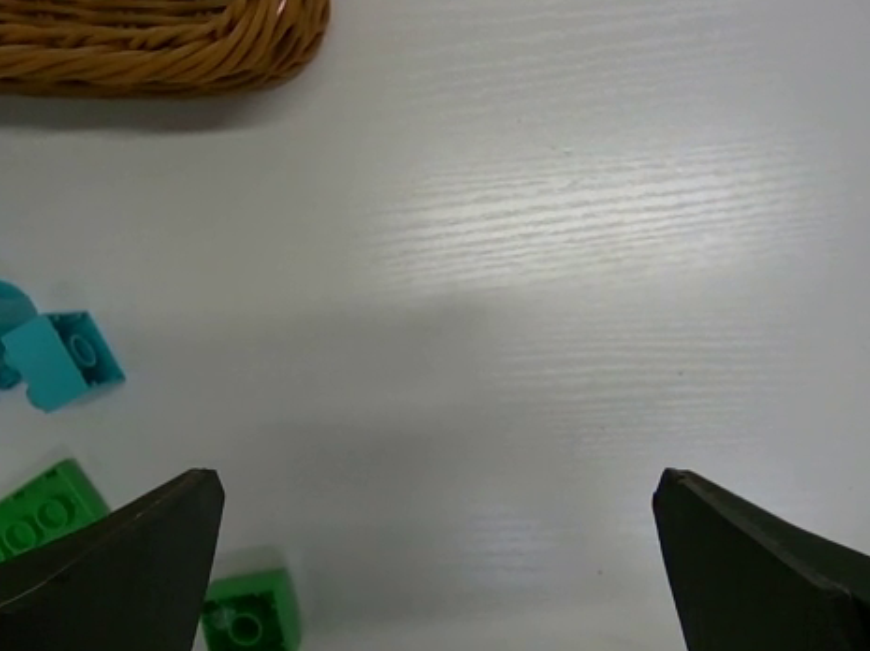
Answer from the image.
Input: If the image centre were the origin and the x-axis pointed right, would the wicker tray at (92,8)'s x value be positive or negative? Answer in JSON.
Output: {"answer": "negative"}
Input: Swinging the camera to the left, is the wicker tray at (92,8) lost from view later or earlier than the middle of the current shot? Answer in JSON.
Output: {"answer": "later"}
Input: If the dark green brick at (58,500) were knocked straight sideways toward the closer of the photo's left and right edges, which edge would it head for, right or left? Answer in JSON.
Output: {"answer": "left"}
